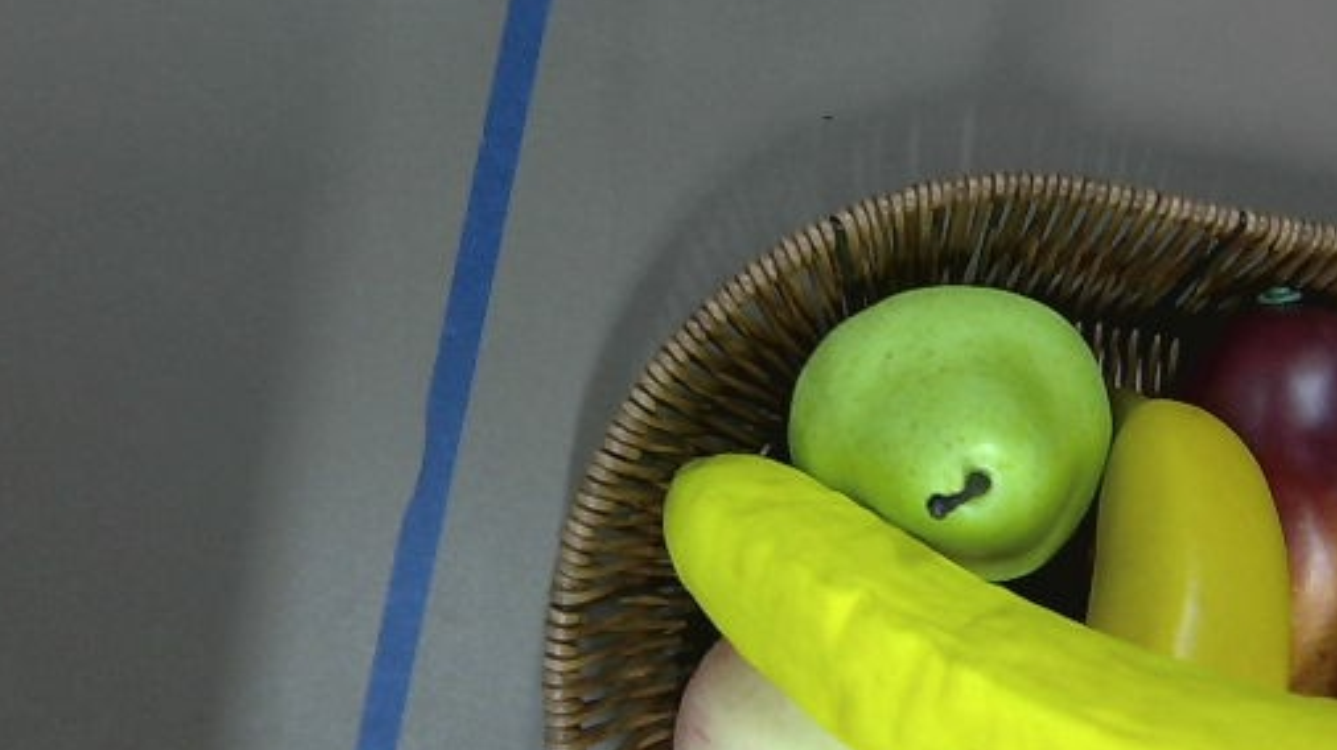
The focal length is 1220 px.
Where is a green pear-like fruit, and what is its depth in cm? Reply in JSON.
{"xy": [952, 405], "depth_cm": 25.8}
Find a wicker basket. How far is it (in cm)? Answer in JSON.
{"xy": [1140, 262], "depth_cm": 31.4}
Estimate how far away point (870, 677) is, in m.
0.225
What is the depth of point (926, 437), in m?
0.257
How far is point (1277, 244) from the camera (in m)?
0.306
